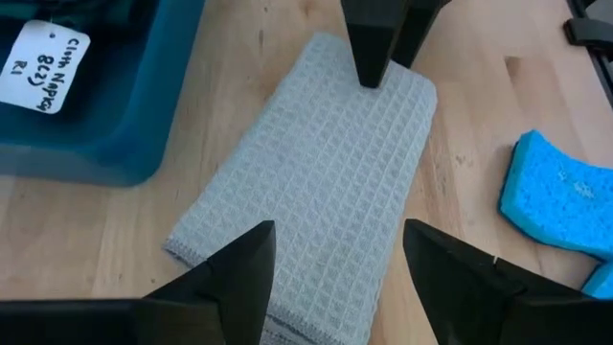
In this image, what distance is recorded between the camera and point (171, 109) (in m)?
0.18

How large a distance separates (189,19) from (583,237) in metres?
0.28

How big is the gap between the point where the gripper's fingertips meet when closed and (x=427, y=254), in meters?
0.03

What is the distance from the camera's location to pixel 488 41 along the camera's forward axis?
26.2 cm

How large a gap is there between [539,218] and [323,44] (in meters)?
0.17

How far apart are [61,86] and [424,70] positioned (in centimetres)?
23.4

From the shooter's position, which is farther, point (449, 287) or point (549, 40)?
point (549, 40)

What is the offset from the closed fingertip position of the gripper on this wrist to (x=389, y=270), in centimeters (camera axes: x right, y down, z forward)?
(3.6, 3.6, 7.0)

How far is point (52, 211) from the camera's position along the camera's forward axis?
0.16 metres

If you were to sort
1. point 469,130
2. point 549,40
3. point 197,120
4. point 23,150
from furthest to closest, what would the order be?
point 549,40 > point 469,130 > point 197,120 > point 23,150

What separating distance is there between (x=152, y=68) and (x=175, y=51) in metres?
0.04

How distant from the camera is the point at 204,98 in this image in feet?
0.65

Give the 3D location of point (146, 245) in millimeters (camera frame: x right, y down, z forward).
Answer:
(-86, 37, 163)

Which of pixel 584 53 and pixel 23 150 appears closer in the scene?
pixel 23 150

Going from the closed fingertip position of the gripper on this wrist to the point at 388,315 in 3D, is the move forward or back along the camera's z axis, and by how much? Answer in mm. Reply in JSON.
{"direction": "forward", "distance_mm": 61}

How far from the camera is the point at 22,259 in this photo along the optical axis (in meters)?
0.15

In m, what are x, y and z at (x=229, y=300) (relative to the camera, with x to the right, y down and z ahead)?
(-0.016, 0.025, 0.063)

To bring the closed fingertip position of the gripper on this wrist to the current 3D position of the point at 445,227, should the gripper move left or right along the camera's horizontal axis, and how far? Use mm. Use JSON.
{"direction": "right", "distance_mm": 76}

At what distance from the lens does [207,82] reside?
203mm

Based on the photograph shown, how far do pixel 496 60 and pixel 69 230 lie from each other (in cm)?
32.1

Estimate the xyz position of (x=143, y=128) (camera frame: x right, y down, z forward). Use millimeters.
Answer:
(-73, -21, 137)

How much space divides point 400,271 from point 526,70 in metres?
0.21

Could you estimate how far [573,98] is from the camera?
25.5 cm

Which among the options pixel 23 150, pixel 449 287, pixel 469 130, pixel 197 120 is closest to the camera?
pixel 449 287

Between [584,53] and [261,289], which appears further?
[584,53]

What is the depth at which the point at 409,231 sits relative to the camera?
0.10 meters

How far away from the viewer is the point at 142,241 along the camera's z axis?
0.16 m
